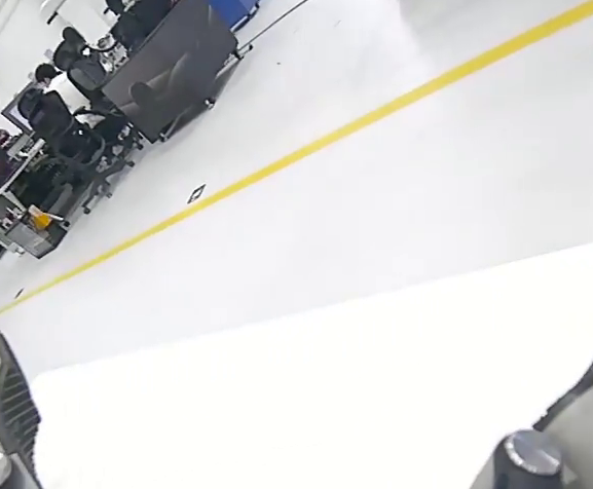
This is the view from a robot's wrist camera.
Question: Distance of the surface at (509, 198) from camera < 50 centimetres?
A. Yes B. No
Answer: B.

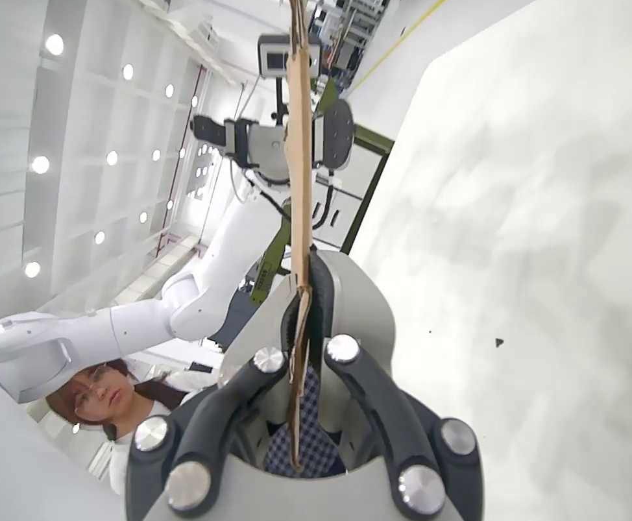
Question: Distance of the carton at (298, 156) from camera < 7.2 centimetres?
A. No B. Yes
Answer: A.

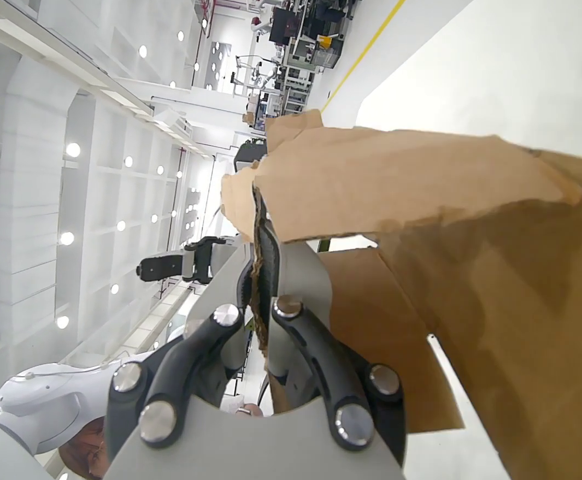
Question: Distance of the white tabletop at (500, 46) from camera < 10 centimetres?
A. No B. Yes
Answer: A.

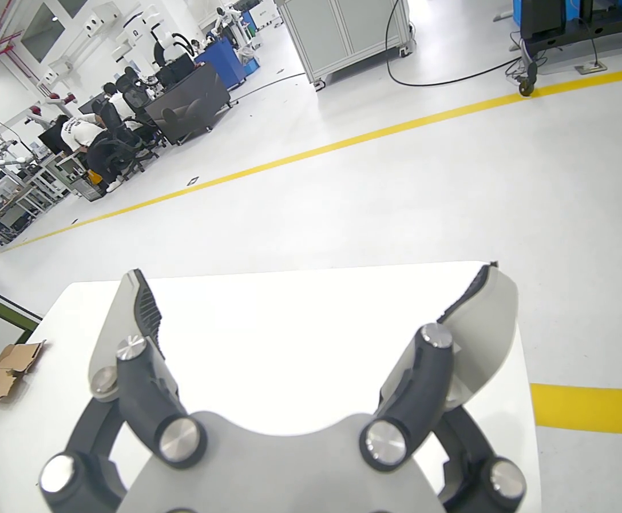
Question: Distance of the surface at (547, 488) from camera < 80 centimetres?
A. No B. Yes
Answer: B.

